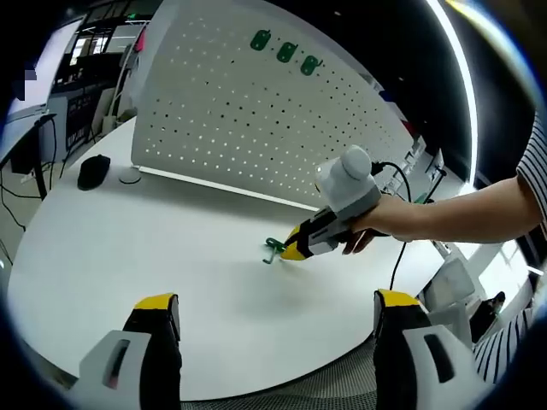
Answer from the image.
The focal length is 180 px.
### What's the 3D distance the spot at (391,242) to the spot at (306,301)? (in inches)
23.9 inches

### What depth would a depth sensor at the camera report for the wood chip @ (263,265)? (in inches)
I can't find the wood chip in this picture.

### What's the depth to the pegboard @ (256,128)? (in inches)
12.7 inches

### For my depth test, please say which of the spot at (167,172) and the spot at (338,348) is the farther object.
the spot at (167,172)

